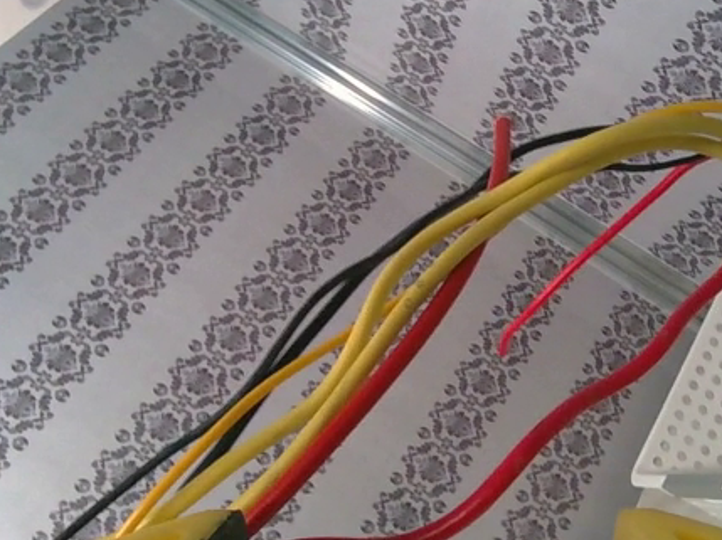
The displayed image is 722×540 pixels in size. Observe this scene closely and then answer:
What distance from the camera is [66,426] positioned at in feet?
2.352

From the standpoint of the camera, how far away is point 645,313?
83.2 cm

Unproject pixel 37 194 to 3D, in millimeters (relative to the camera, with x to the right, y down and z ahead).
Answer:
(-375, -88, 812)

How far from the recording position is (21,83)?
86.3 centimetres

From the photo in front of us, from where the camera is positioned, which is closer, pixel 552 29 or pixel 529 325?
pixel 552 29

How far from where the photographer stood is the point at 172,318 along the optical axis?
772mm

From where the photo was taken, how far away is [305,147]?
2.869ft

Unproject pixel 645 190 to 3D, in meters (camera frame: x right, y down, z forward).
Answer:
(0.334, -0.093, 0.752)

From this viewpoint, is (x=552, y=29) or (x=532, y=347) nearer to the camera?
(x=552, y=29)

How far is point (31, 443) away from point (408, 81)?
1.951ft

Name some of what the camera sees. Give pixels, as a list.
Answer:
- cables (443,254)

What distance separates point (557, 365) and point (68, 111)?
0.680 metres

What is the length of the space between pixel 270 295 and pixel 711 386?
1.592 ft

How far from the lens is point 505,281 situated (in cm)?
83.0

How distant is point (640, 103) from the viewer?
0.661 meters

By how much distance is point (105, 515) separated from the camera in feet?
2.253

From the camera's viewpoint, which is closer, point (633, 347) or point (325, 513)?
point (325, 513)

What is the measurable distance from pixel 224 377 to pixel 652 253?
0.551 m
